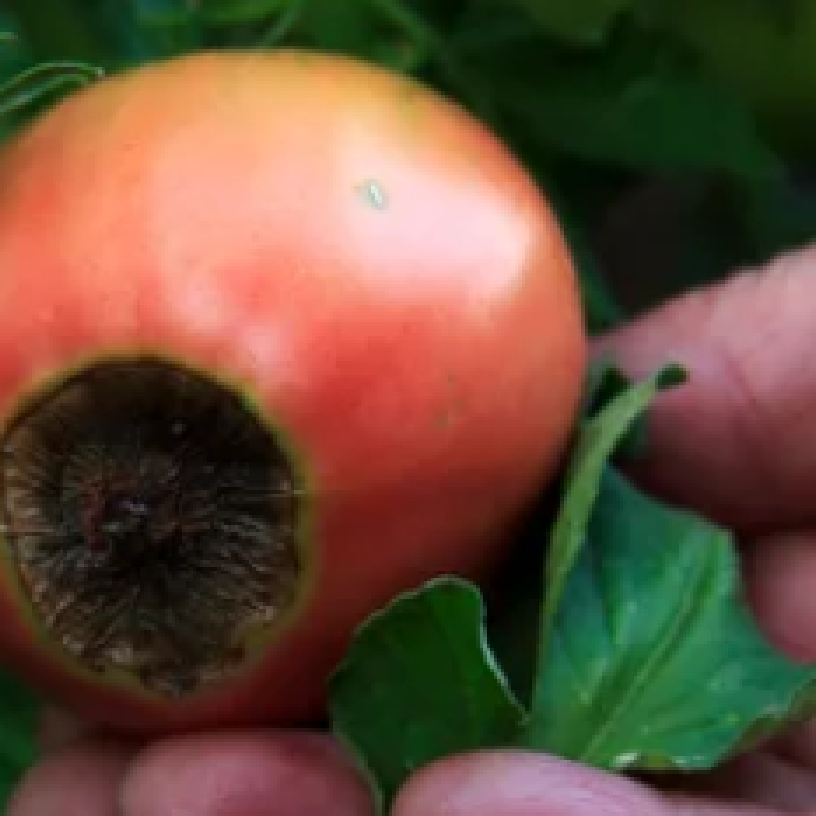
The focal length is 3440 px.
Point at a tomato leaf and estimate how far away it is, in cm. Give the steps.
Pixel: (667, 621)
Edges: (565, 481), (758, 740)
Size in the image = sqrt((758 - 565)^2 + (740 - 481)^2) = 323 px
Actual size ≈ 3.8 cm
Distance = focal length * actual size / size in the image = 3440 * 3.8 / 323 = 40.5 cm
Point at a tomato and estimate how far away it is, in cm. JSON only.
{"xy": [222, 379], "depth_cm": 37.7}
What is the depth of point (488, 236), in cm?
38.7
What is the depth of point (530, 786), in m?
0.387
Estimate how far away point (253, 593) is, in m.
0.393
